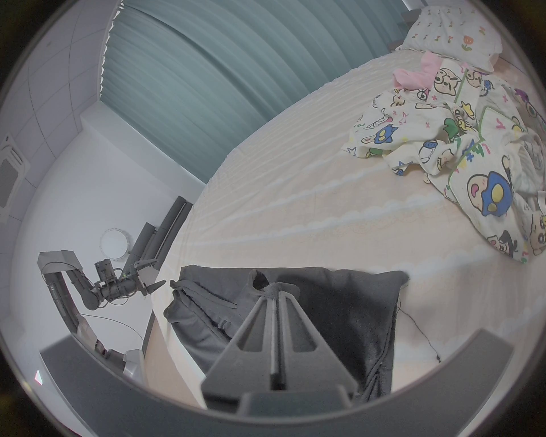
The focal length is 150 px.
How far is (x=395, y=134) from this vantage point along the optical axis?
13.7 cm

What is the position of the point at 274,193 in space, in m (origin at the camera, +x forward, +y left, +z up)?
(0.347, -0.005, 0.060)

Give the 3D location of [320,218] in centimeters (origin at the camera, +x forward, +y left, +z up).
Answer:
(21.7, -7.2, -0.1)

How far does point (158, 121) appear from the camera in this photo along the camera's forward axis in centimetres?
147.1

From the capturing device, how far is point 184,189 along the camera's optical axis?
221.5 centimetres

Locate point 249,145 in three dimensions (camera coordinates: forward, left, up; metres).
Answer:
(0.927, 0.158, 0.493)

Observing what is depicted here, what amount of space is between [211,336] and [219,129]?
76.11 inches

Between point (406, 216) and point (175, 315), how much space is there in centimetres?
56.4

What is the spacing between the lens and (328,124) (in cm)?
36.2

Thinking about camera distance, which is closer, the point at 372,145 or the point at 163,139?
the point at 372,145

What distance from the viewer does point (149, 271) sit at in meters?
1.732

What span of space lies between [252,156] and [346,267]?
66.4cm

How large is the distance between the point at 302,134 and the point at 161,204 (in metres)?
2.417

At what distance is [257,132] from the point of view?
1045mm

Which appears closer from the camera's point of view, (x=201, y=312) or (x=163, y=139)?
(x=201, y=312)

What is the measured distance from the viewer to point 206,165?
2.110 meters

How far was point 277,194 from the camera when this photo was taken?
337 mm

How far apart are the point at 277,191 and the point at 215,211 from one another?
0.353 m

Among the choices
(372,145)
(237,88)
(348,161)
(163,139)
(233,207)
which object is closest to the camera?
(372,145)

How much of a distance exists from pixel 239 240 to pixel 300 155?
0.264 m

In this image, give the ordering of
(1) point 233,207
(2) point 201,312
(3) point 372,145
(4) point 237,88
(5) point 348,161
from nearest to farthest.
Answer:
(3) point 372,145 < (5) point 348,161 < (2) point 201,312 < (1) point 233,207 < (4) point 237,88

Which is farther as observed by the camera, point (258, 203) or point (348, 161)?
point (258, 203)

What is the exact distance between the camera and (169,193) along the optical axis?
2.061m
